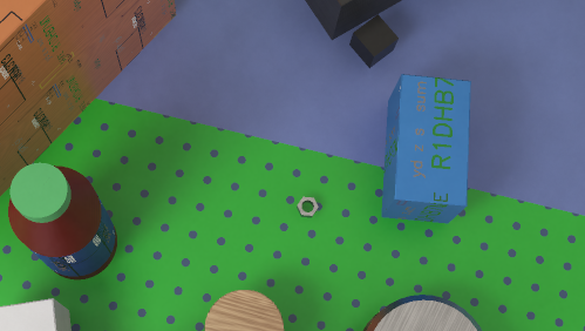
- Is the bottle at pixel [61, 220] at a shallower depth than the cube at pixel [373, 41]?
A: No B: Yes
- B
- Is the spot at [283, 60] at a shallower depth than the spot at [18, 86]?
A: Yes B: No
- B
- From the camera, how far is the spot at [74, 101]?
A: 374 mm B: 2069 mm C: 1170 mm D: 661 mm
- D
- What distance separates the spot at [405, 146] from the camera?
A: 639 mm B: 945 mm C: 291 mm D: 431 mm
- A
